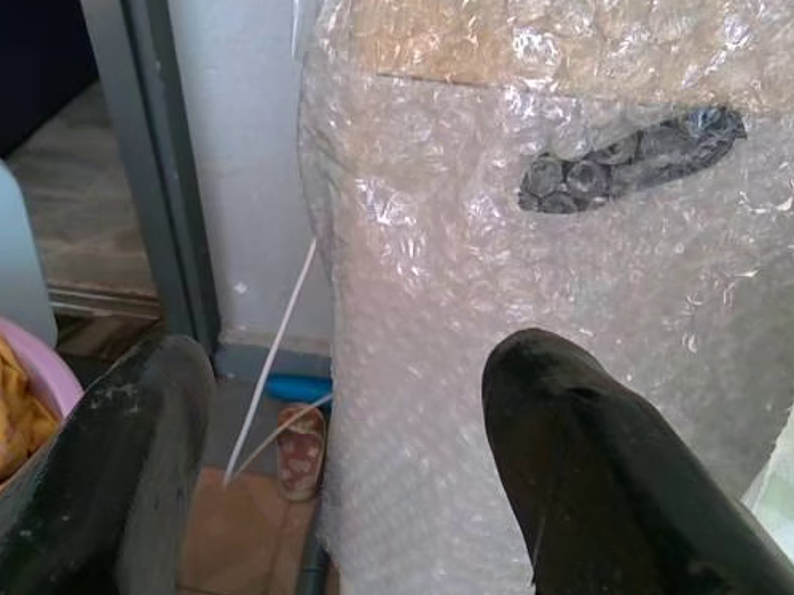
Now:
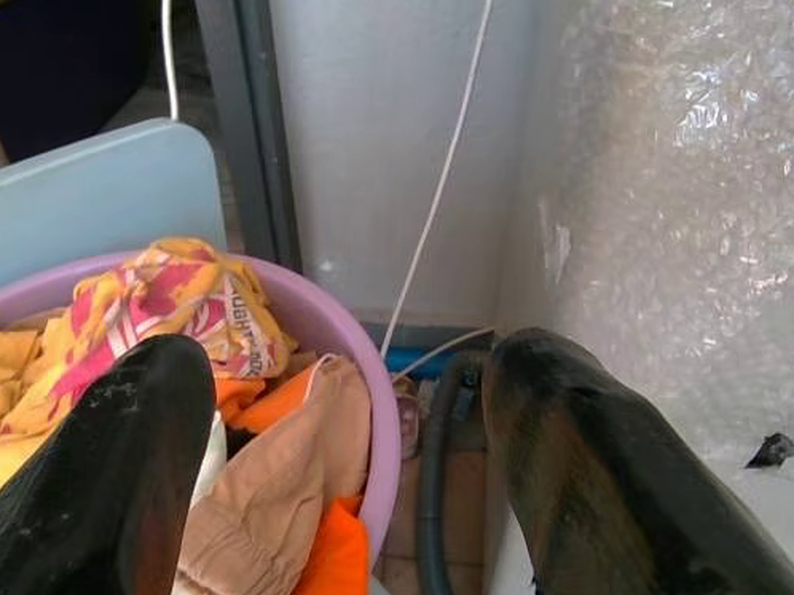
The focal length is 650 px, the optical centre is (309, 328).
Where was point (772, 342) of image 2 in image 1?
hidden
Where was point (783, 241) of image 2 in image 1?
hidden
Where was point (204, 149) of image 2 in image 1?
[10, 183]
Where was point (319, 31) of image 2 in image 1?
[224, 41]
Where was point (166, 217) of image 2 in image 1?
out of view
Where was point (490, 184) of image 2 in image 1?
hidden
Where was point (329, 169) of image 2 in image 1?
[237, 189]
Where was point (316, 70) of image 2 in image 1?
[221, 83]
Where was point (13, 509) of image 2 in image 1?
on the gripper
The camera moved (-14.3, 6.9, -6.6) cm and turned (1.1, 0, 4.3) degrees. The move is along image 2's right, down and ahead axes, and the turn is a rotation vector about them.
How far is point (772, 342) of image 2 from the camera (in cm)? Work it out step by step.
Match in image 1: hidden, so can't triangulate
Depth by eye ~ 33.8 cm
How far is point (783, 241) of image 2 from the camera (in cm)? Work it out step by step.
Match in image 1: hidden, so can't triangulate
Depth by eye ~ 30.5 cm
